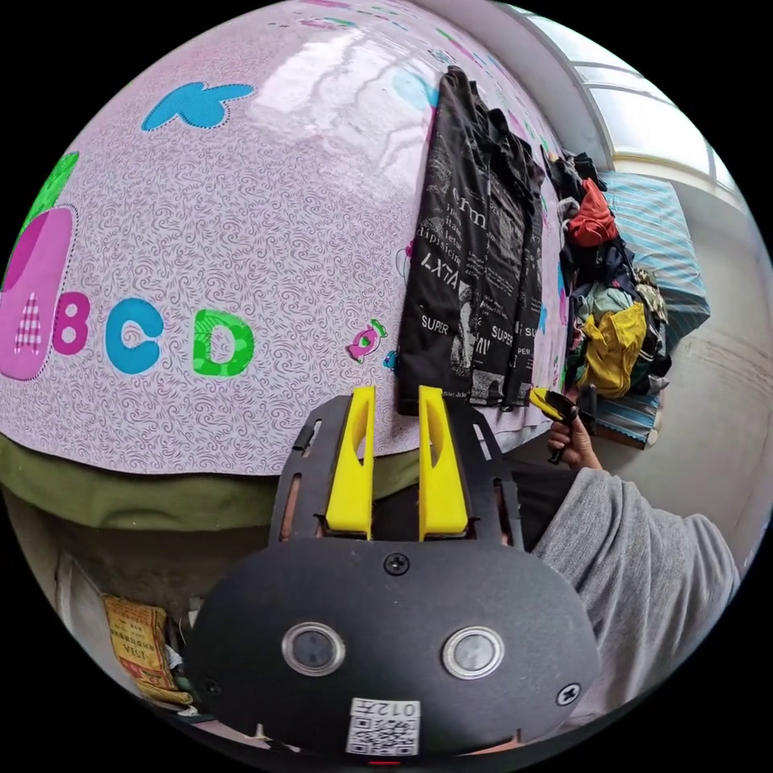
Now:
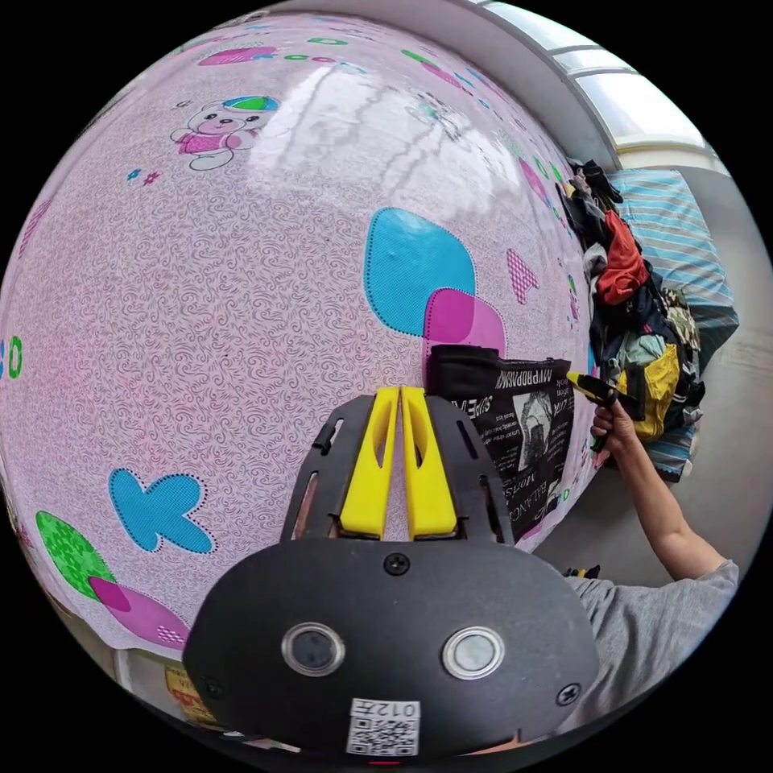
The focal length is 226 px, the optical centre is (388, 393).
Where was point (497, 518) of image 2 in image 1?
on the gripper
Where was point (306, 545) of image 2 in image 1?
on the gripper
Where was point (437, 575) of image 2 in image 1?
on the gripper
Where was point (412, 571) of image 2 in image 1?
on the gripper
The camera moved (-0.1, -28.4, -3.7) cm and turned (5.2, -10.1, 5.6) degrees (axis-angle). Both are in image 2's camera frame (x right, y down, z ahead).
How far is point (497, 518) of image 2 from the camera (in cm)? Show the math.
Match in image 1: it moves with the camera, so can't triangulate
Depth ~ 6.2 cm
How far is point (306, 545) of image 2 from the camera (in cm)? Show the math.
Match in image 1: it moves with the camera, so can't triangulate
Depth ~ 4.9 cm
